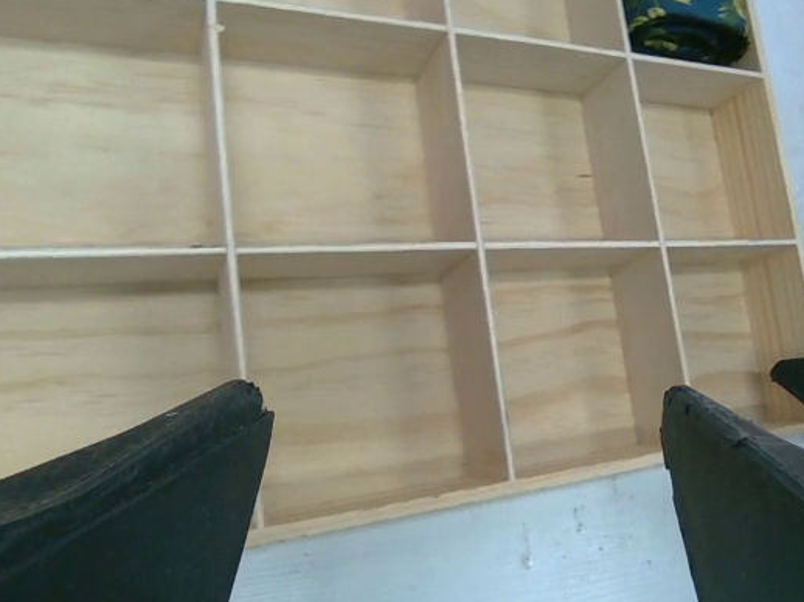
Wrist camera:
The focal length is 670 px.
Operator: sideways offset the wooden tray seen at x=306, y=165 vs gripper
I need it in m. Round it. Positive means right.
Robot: -0.08
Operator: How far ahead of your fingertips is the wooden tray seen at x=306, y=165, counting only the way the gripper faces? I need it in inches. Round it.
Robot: 7
